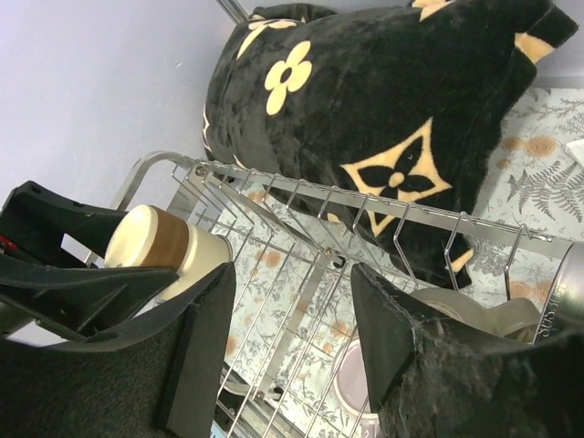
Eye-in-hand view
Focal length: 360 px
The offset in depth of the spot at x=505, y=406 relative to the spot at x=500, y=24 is -39.6 cm.
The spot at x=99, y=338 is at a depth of 7.4 cm.
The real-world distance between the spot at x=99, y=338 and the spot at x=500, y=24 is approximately 54.8 cm.
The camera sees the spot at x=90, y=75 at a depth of 69.6 cm.
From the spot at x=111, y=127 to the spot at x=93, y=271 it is 59.8 cm.
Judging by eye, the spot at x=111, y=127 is 75.0 cm from the camera.
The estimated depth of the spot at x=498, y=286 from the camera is 51.3 cm.
